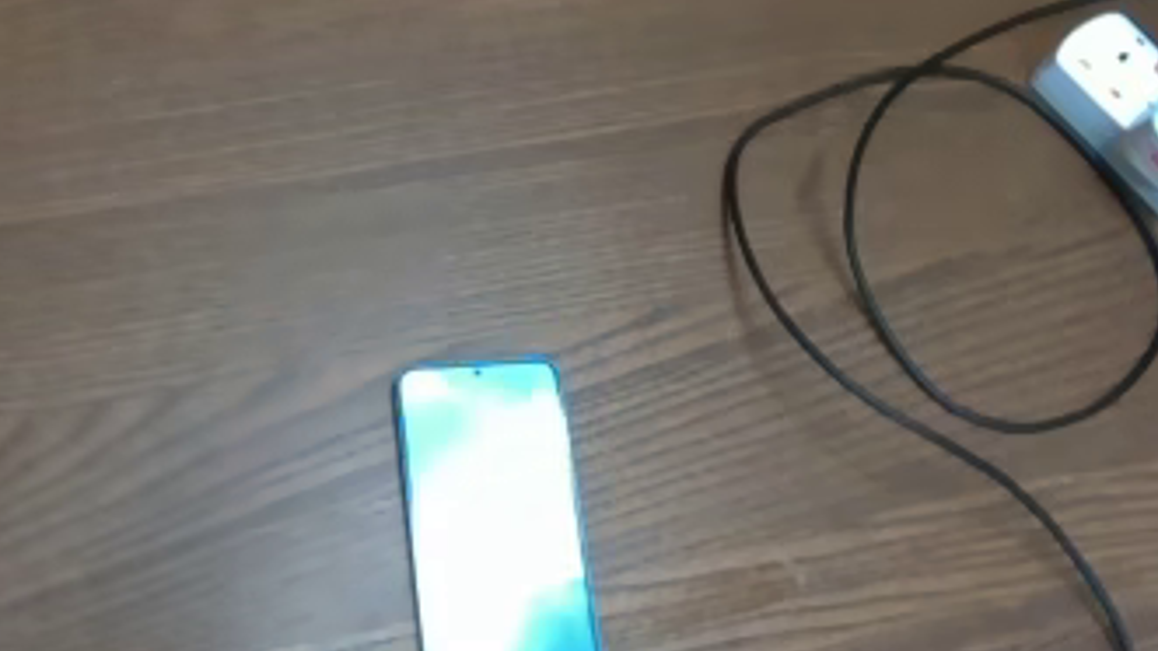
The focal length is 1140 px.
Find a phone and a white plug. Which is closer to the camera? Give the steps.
Phone: at (498, 547), depth ≈ 49.4 cm
White plug: at (1152, 117), depth ≈ 57.4 cm
Compare the depths: 49.4 < 57.4
Closer: phone
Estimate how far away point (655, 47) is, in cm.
59.4
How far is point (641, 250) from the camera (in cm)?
55.7
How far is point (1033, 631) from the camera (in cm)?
53.3
